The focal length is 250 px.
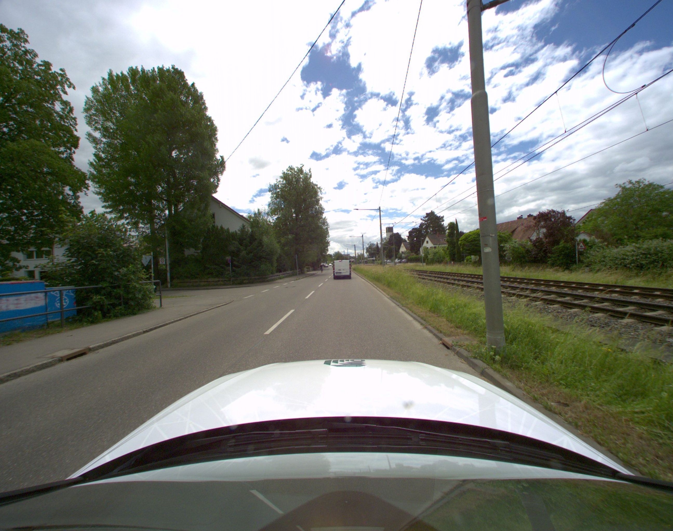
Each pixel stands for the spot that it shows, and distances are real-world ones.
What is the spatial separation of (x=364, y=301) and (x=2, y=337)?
996 cm

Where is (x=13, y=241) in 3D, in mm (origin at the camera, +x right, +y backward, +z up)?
(-22823, -17510, 1528)

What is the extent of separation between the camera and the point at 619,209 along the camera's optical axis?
3185cm

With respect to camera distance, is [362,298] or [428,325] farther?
[362,298]

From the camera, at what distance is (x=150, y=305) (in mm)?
10653

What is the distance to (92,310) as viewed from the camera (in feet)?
26.8

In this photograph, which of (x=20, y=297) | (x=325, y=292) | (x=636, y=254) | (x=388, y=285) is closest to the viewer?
(x=20, y=297)

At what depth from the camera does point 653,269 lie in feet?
54.0

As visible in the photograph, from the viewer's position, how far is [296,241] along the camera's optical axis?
137 feet

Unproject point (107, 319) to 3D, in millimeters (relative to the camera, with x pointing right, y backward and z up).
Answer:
(-7707, -8317, -1823)

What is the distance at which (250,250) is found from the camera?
26.3 metres

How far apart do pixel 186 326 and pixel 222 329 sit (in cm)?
156

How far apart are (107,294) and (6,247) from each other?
624 inches

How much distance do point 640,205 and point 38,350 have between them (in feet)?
167

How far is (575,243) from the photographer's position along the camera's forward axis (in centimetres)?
2321

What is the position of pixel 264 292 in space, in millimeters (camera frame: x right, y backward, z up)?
(-4788, -15788, -1787)

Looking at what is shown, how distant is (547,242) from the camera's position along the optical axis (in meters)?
25.0

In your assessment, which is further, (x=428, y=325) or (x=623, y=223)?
(x=623, y=223)

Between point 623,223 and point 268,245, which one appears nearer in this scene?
point 268,245

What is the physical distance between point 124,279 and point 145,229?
2058cm

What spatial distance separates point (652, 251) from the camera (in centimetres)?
1670

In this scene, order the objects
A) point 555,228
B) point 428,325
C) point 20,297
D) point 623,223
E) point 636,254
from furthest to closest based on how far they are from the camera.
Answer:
point 623,223 > point 555,228 > point 636,254 > point 20,297 > point 428,325

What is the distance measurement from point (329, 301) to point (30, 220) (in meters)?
27.3
